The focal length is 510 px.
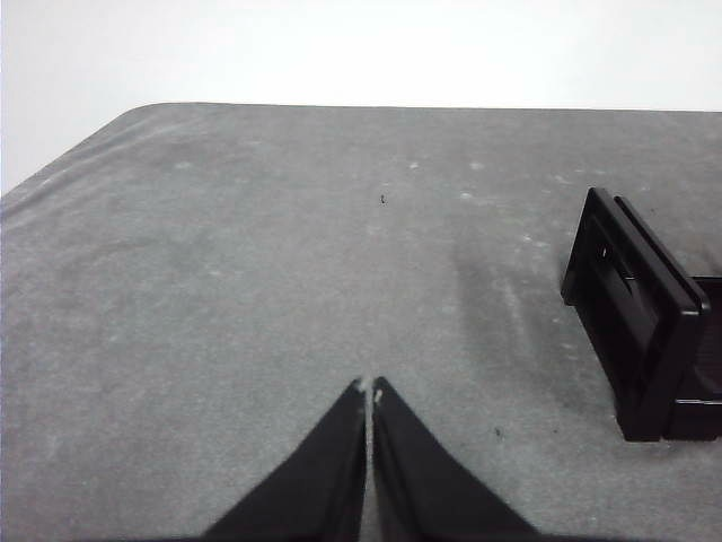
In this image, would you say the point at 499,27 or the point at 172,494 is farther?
the point at 499,27

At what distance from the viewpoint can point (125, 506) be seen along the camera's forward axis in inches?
8.79

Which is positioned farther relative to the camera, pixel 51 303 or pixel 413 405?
pixel 51 303

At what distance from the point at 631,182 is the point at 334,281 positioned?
322 millimetres

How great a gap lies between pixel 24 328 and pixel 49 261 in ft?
0.260

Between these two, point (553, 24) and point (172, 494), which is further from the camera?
point (553, 24)

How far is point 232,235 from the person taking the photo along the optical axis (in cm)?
41.6

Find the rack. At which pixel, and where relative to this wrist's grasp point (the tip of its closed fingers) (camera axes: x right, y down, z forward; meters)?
[644,309], offset (0.132, -0.011, 0.126)

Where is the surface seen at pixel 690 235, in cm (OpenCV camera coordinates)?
(25.8, -2.9, 41.4)

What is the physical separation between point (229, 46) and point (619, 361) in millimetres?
599

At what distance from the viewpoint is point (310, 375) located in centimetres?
28.7

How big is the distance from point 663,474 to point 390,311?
170mm

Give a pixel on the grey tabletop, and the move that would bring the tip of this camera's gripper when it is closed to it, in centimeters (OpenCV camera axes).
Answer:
(226, 283), offset (-10.2, -2.1, 23.7)

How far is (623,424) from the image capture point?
0.254 m

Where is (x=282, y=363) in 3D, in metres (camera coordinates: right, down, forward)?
(-0.050, 0.053, 0.295)

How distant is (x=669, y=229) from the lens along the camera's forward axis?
0.421 m

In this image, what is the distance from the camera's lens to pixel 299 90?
2.238 ft

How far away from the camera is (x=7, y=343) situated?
31.1cm

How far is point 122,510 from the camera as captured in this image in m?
0.222
